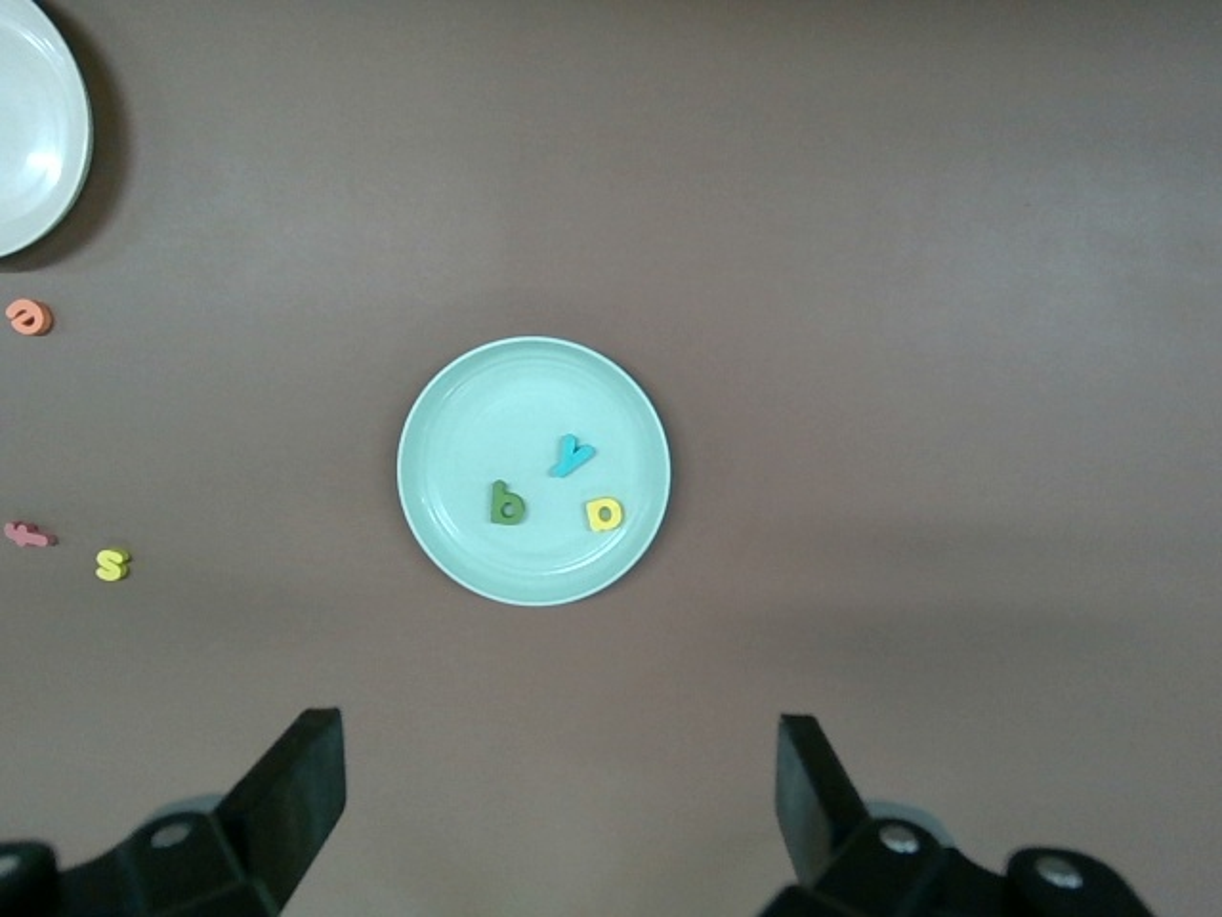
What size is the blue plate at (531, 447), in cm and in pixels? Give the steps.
Real size ≈ 19.8 cm
Edge pixels: (398, 470), (669, 470)
Size in the image = 669 - 398 = 271 px
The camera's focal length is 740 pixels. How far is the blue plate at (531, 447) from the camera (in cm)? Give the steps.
Depth = focal length * real size / size in the image = 740 * 19.8 / 271 = 54.1 cm
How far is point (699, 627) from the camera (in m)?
0.580
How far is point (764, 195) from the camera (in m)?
0.530
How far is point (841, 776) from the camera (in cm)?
12.3
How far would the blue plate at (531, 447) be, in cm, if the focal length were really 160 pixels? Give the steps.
Depth = focal length * real size / size in the image = 160 * 19.8 / 271 = 11.7 cm
